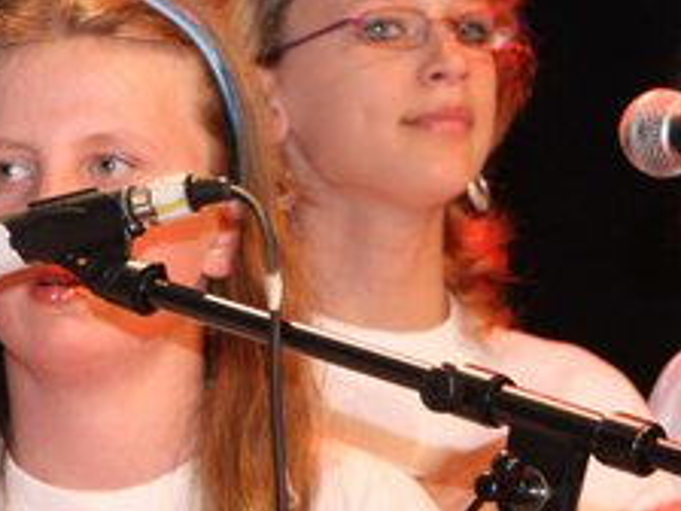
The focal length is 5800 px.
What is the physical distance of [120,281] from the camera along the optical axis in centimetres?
443

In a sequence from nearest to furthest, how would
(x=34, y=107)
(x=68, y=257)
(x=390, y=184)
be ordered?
(x=68, y=257) < (x=34, y=107) < (x=390, y=184)

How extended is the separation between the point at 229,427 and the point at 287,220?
43cm

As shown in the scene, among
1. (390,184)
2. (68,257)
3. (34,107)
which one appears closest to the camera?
(68,257)

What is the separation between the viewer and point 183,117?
19.3ft

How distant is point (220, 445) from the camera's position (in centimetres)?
578

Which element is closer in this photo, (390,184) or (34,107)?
(34,107)

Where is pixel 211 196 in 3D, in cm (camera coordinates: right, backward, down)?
(-10, -436, -4)

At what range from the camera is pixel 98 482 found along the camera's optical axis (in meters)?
5.71

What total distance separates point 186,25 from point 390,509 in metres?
0.56

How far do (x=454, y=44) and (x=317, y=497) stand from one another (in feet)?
4.12

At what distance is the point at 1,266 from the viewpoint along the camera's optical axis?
4465mm

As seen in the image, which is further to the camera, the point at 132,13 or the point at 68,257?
the point at 132,13

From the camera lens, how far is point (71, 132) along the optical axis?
5.68m

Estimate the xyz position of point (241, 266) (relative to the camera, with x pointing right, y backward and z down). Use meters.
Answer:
(-0.10, -6.07, 0.01)

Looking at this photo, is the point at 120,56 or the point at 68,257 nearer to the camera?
the point at 68,257

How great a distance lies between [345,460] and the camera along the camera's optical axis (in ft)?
19.1

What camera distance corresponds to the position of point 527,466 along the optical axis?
437cm

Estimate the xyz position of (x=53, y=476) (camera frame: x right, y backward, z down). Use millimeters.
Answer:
(-285, -5746, 219)

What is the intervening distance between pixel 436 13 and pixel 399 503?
48.7 inches

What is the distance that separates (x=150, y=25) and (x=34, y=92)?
232 mm

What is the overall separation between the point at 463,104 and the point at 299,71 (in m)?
0.21

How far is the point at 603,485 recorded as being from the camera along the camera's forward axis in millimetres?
6852
